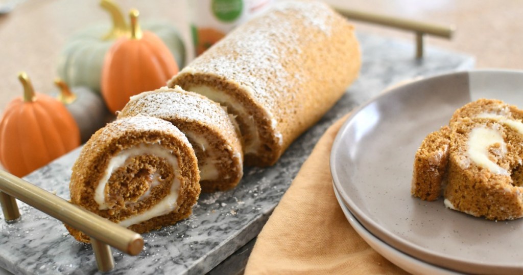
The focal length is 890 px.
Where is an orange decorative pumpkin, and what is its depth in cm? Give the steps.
Position in the image: (135, 66)
Opposite edges: (107, 104), (157, 37)
Span in the image = sqrt((157 - 107)**2 + (104 - 37)**2) = 84 px
True span ~ 7.0 cm
Depth = focal length * true span / span in the image = 890 * 7.0 / 84 = 74.2 cm
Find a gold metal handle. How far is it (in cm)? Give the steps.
Position in the image: (402, 25)
Opposite edges: (334, 7), (451, 37)
Span in the image = sqrt((451 - 334)**2 + (37 - 7)**2) = 121 px
True span ~ 10.7 cm
Depth = focal length * true span / span in the image = 890 * 10.7 / 121 = 78.7 cm
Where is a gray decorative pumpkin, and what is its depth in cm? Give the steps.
Position in the image: (84, 108)
Opposite edges: (58, 78), (100, 127)
Span in the image = sqrt((100 - 58)**2 + (127 - 78)**2) = 65 px
True span ~ 5.5 cm
Depth = focal length * true span / span in the image = 890 * 5.5 / 65 = 75.3 cm
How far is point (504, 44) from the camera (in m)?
0.894
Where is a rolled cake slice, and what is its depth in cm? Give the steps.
Position in the image: (136, 174)
Opposite edges: (70, 185), (196, 166)
Span in the image = sqrt((196 - 70)**2 + (185 - 166)**2) = 127 px
True span ~ 8.0 cm
Depth = focal length * true span / span in the image = 890 * 8.0 / 127 = 56.1 cm
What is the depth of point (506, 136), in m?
0.581
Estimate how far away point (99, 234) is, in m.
0.518
